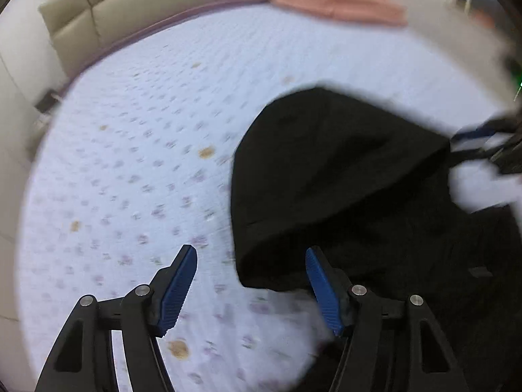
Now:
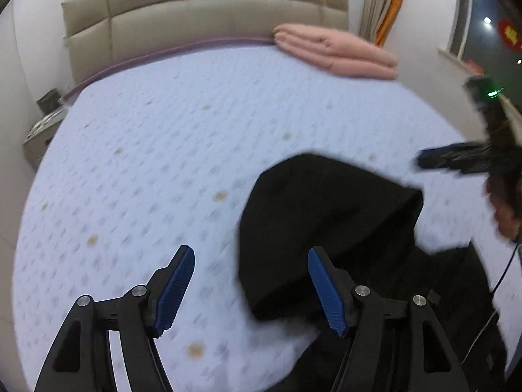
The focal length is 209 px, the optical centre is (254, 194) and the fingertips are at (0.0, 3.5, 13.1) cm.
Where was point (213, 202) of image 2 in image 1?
[198, 159]
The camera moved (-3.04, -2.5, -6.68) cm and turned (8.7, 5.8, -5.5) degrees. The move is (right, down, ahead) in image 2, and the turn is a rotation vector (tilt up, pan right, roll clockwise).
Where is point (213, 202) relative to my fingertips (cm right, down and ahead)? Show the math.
In image 1: (198, 159)
Lens distortion: small
With the camera's turn undone = (198, 159) rotated by (-8.7, -5.8, 5.5) degrees = (178, 184)
Parallax in x = 178 − 213 = -35 px
Pixels from centre = 178 − 254 = -76 px
Depth = (focal length × move right − pixels from centre × move ahead) / parallax = (209 × (-3.04) − (-76) × (-6.68)) / (-35) = (-635.36 − 507.68) / (-35) = -1143.04 / (-35) = 32.7 cm
Right of the camera = (x − centre x) × depth / focal length = (213 − 254) × 32.7 / 209 = -6.4 cm
Down from the camera = (y − centre y) × depth / focal length = (202 − 194) × 32.7 / 209 = 1.3 cm
Offset = (right, down, depth) − fingertips = (-6.4, 1.3, 32.7) − (0.0, 3.5, 13.1) = (-6.4, -2.2, 19.6) cm
Is that point where the fingertips would close? no
